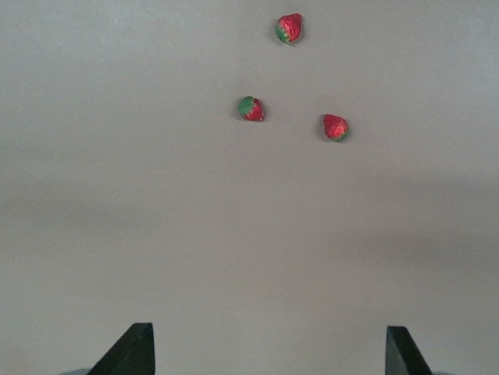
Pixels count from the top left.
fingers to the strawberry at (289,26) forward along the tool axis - 0.348 m
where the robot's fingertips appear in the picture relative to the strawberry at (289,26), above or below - below
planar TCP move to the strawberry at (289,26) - right: 0.002 m, then up: 0.223 m
